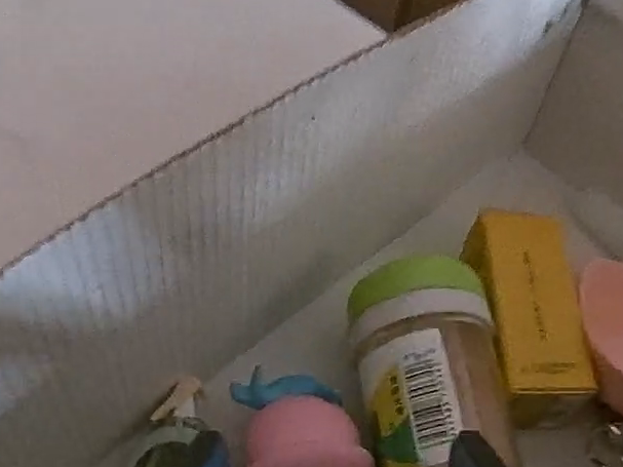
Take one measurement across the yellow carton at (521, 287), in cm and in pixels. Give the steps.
Real size: about 7.4 cm
Endpoints: (504, 211), (554, 423)
Apparent size = sqrt((554 - 504)^2 + (423 - 211)^2) = 218 px
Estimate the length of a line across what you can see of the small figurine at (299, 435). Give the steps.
Real size: about 3.1 cm
Endpoints: (247, 438), (358, 432)
Apparent size = sqrt((358 - 247)^2 + (438 - 432)^2) = 111 px
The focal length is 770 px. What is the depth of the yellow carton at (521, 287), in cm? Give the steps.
Distance = focal length * real size / apparent size = 770 * 7.4 / 218 = 26.1 cm
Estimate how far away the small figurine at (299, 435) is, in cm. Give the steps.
Distance = focal length * real size / apparent size = 770 * 3.1 / 111 = 21.5 cm
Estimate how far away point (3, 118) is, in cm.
29.5
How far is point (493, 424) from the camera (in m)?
0.21
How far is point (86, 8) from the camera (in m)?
0.34
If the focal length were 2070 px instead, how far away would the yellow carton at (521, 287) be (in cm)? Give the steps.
Distance = focal length * real size / apparent size = 2070 * 7.4 / 218 = 70.3 cm
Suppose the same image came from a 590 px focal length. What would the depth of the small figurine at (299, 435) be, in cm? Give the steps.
Distance = focal length * real size / apparent size = 590 * 3.1 / 111 = 16.5 cm
